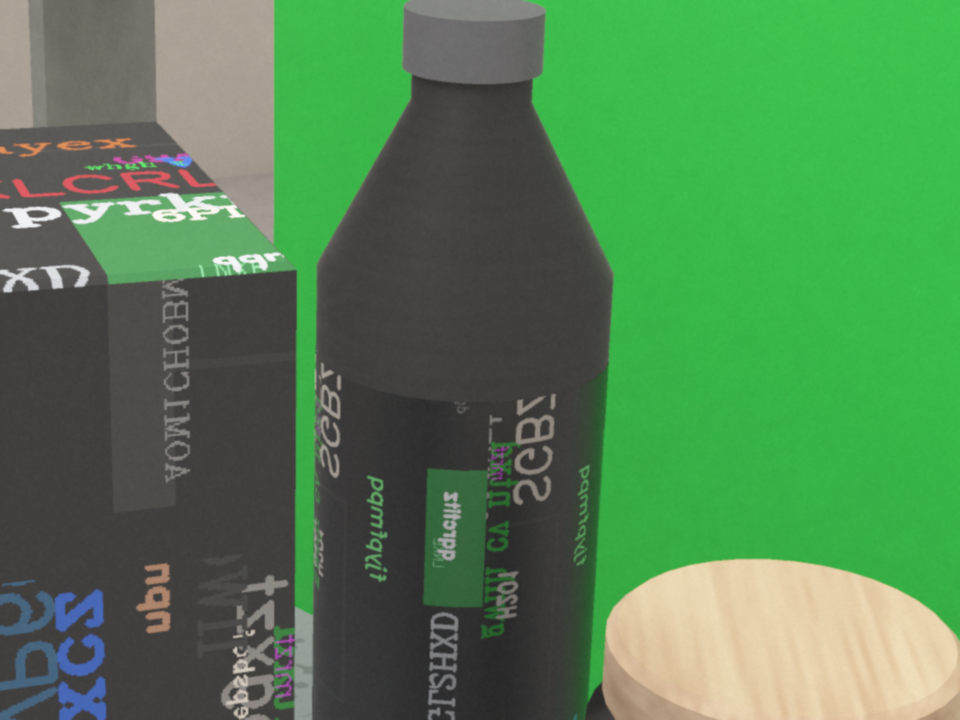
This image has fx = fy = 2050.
The distance of the surface at (593, 344) from the bottle seen at (460, 399) is about 1.3 inches.
In camera coordinates, the bottle seen at (460, 399) has a depth of 16.8 inches.
The Euclidean distance from the surface at (501, 228) to the surface at (462, 555) measures 2.8 inches.
The z-distance from the camera to the surface at (462, 555) is 17.3 inches.
In camera coordinates, the surface at (593, 344) has a depth of 17.3 inches.
The z-distance from the camera to the surface at (658, 446) is 37.1 inches.
Of the surface at (937, 127) and the surface at (159, 483), the one with the larger depth is the surface at (937, 127).
The distance from the camera to the surface at (949, 163) is 31.7 inches.
